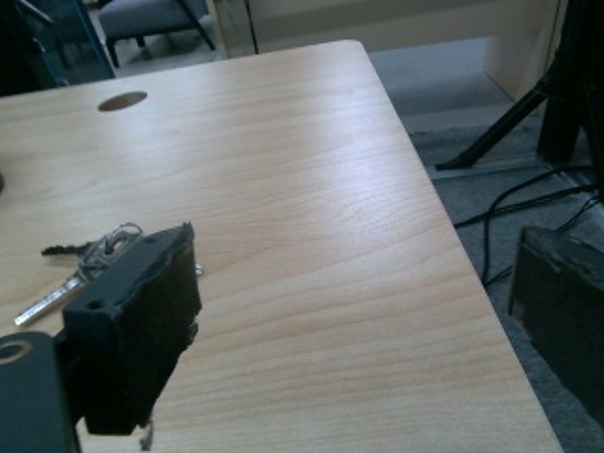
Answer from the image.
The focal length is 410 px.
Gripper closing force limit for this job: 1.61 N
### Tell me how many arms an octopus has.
An octopus has eight arms.

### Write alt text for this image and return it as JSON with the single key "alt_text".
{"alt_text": "View from a gripper over a pale wooden table with a set of keys lying on it"}

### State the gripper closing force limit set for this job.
1.61 N

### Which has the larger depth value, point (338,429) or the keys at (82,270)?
The keys at (82,270) is the more distant one.

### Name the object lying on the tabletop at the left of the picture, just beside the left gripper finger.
It is a bunch of metal keys.

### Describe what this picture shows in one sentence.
A robot gripper's dark, worn fingers frame a light wood-grain tabletop with a bunch of keys on its left side, with a chair and some black cables visible beyond the table.

